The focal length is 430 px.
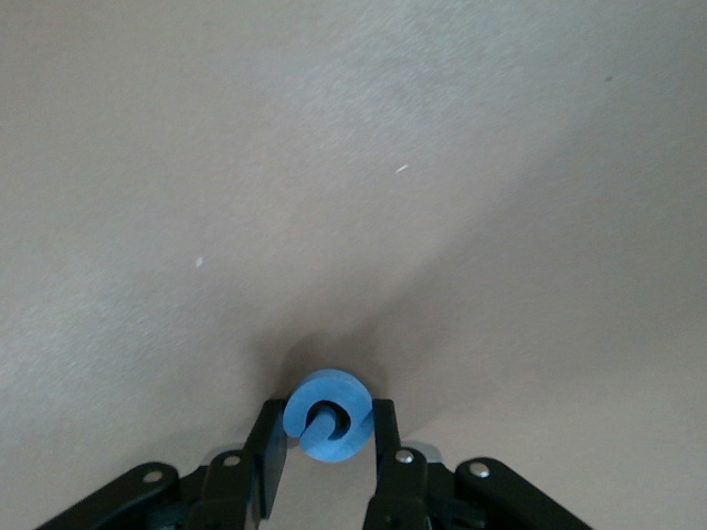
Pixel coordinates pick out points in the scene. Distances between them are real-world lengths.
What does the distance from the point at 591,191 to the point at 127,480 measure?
172mm

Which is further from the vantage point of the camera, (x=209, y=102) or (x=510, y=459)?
(x=510, y=459)

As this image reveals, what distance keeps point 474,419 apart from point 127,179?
0.503ft

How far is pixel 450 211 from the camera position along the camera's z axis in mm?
153

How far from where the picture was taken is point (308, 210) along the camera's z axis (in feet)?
0.494

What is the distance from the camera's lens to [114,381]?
0.155m

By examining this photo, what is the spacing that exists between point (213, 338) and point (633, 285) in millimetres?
158

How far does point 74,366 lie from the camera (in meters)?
0.154

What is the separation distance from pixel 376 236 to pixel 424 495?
8.4 cm

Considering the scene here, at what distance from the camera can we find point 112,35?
5.51 inches

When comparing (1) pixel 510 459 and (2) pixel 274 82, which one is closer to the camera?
(2) pixel 274 82

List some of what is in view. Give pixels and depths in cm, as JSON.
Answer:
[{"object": "round blue letter", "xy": [328, 414], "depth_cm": 14.6}]

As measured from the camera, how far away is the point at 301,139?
147mm

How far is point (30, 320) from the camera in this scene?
0.494ft

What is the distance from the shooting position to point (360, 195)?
15.1 cm

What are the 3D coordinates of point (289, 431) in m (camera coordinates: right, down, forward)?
(-0.023, 0.057, 0.147)

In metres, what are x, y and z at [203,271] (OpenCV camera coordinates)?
(-0.054, 0.002, 0.151)
